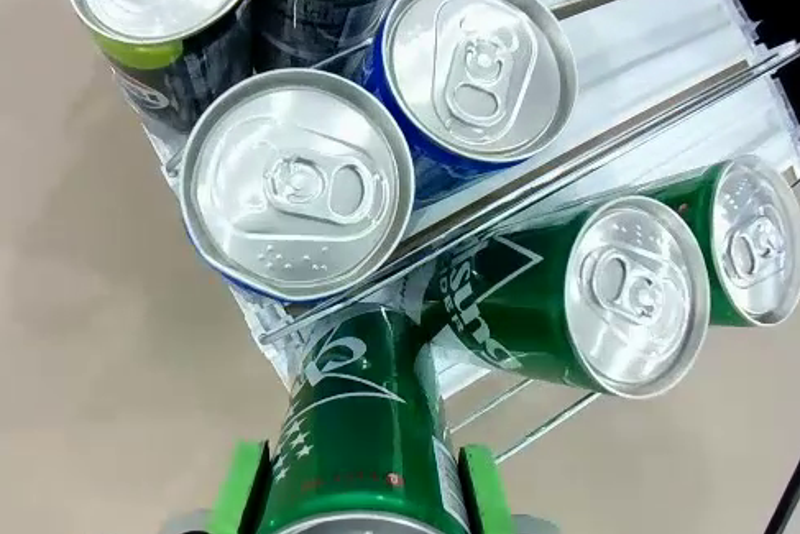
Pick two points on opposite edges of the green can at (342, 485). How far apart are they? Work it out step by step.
Actual size ≈ 4.0 cm
Edges: (270, 485), (460, 485)
Size in pixels = 460 − 270 = 190 px
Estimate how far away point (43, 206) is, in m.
0.249
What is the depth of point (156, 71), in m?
0.155
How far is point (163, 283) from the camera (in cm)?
25.9
